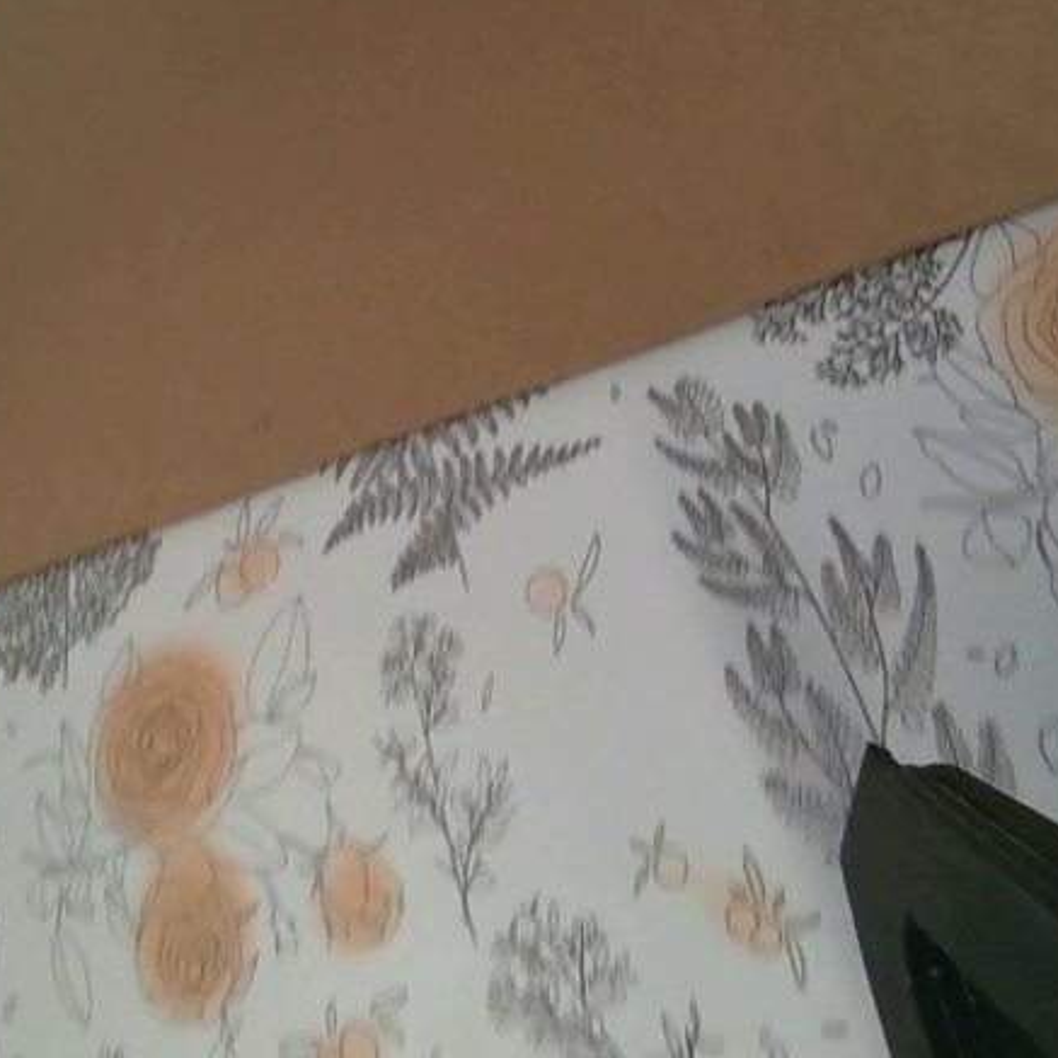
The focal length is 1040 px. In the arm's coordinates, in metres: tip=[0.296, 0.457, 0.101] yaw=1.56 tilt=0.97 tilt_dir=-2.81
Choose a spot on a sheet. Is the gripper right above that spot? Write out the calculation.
Sheet: at (378, 756)
Spot straight below the gripper: (648, 909)
Error right in the picture: about -0.049 m
Error up in the picture: about 0.028 m
Picture right, in the arm's axes = (cos(yaw), sin(yaw)) = (cos(1.56), sin(1.56)) = (0.011, 1.000)
Picture up, in the arm's axes = (-sin(yaw), cos(yaw)) = (-1.000, 0.011)
Move = error right * picture right + error up * picture up = -0.049 * (0.011, 1.000) + 0.028 * (-1.000, 0.011) = (-0.029, -0.049) m
Target = tip + move = (0.296, 0.457) + (-0.029, -0.049) = (0.267, 0.408) m
Length of the move = sqrt((-0.029)^2 + (-0.049)^2) = 0.057 m
Lined up (within 0.02 m)? 0.057 >= 0.02, so no
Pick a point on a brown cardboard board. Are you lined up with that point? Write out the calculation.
Brown cardboard board: at (415, 144)
Spot straight below the gripper: (648, 909)
Error right in the picture: about -0.036 m
Error up in the picture: about 0.169 m
Picture right, in the arm's axes = (cos(yaw), sin(yaw)) = (cos(1.56), sin(1.56)) = (0.011, 1.000)
Picture up, in the arm's axes = (-sin(yaw), cos(yaw)) = (-1.000, 0.011)
Move = error right * picture right + error up * picture up = -0.036 * (0.011, 1.000) + 0.169 * (-1.000, 0.011) = (-0.169, -0.034) m
Target = tip + move = (0.296, 0.457) + (-0.169, -0.034) = (0.127, 0.423) m
Length of the move = sqrt((-0.169)^2 + (-0.034)^2) = 0.172 m
Lined up (within 0.02 m)? 0.172 >= 0.02, so no
